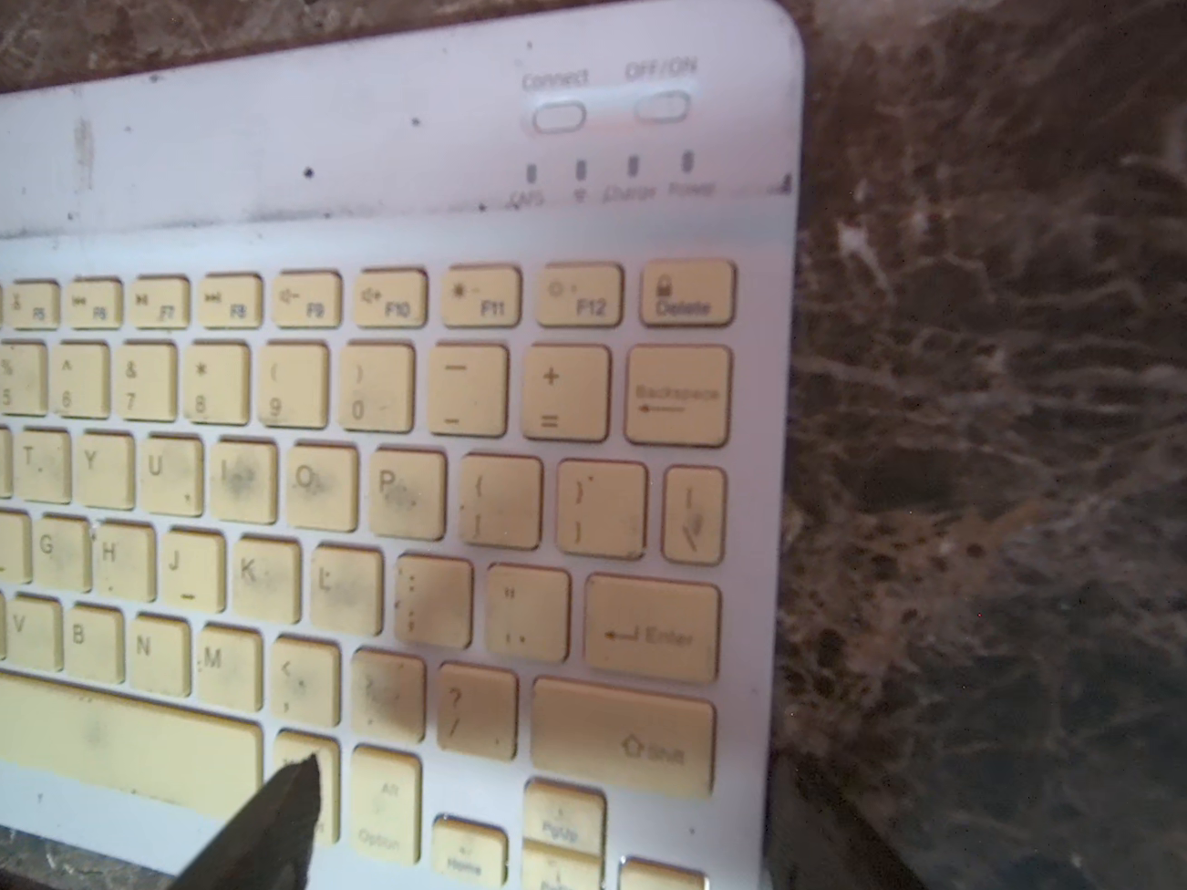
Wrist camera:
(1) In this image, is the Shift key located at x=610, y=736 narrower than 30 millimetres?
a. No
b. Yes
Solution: b.
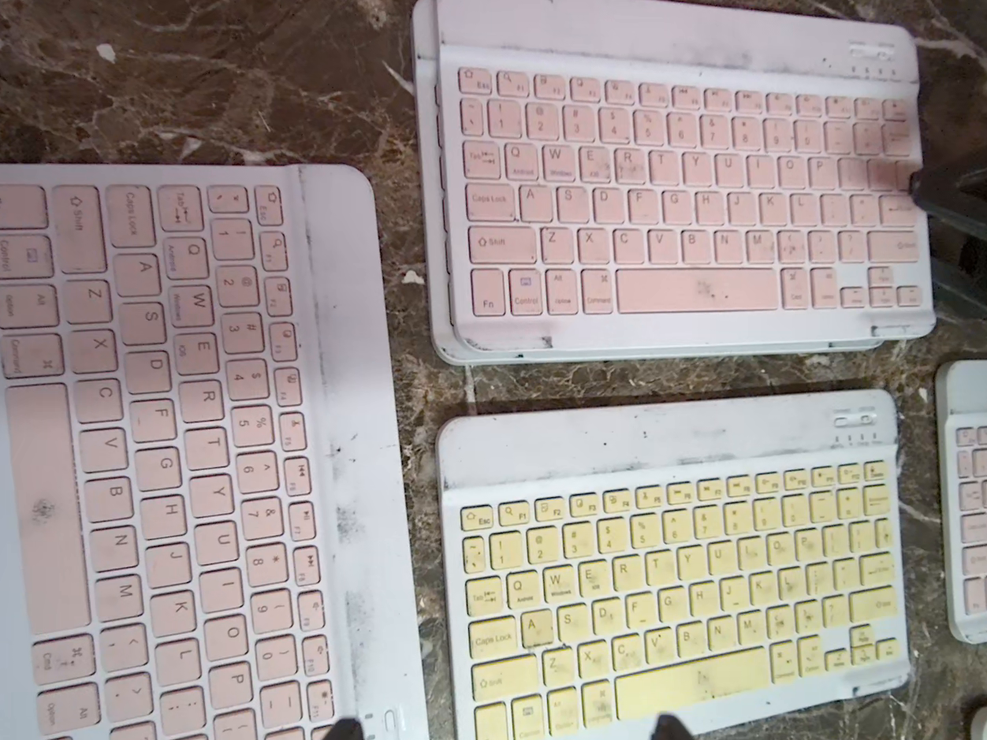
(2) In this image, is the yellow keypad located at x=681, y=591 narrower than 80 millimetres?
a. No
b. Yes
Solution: a.
